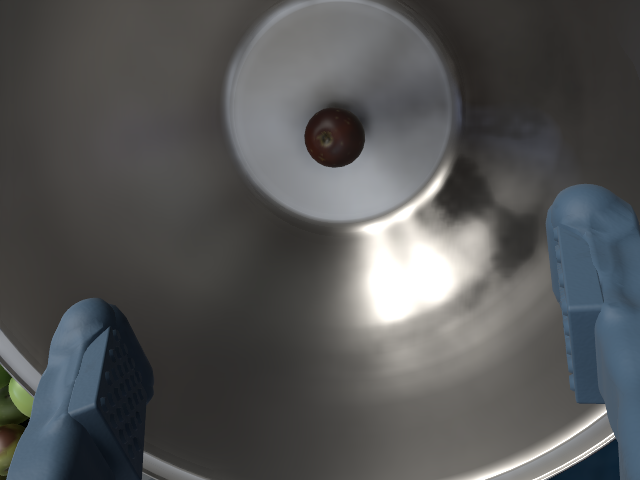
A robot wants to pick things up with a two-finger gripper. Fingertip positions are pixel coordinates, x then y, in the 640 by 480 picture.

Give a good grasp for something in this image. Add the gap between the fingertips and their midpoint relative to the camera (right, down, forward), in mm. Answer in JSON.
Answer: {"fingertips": [[292, 105], [382, 158]], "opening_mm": 50, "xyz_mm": [9, -52, 270]}

